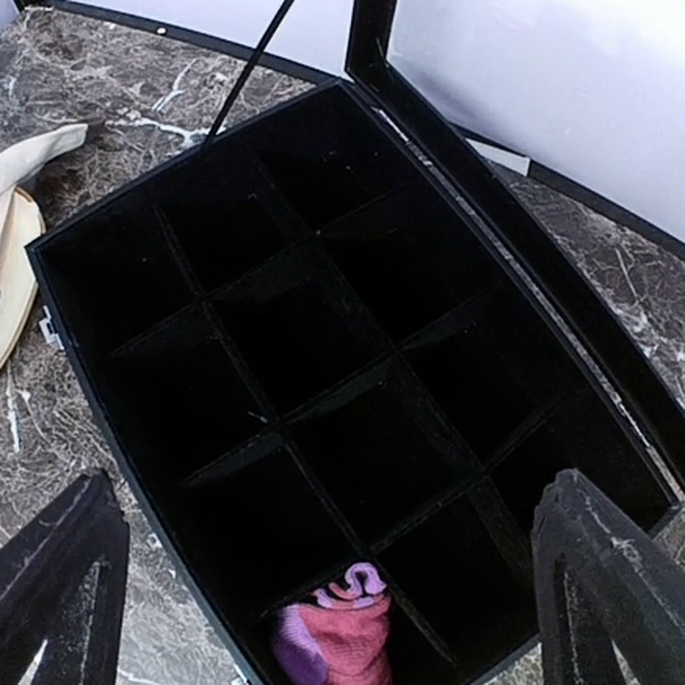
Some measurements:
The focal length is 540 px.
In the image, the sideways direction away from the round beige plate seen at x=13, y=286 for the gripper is right.
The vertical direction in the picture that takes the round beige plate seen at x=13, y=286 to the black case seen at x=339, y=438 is down.
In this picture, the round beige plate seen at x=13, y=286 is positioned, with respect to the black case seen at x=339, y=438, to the left.
